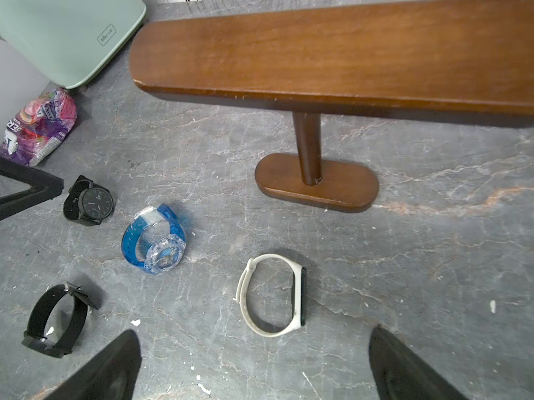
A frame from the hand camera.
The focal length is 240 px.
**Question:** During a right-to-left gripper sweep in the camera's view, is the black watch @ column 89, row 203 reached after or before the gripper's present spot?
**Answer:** after

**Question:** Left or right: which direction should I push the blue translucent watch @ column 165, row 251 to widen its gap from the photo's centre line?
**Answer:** left

